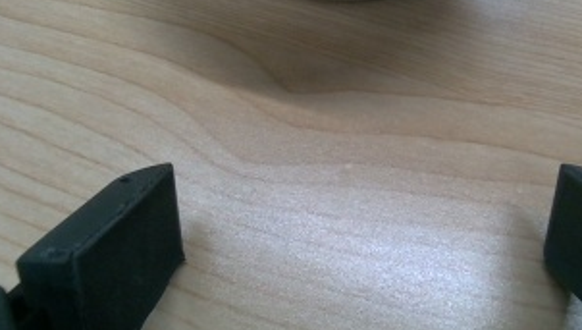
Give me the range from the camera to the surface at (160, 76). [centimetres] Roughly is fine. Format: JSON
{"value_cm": 13}
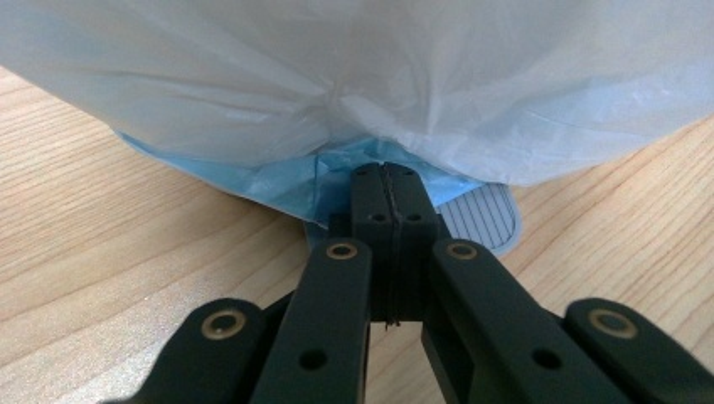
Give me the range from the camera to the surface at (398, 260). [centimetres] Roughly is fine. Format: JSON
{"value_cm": 8}
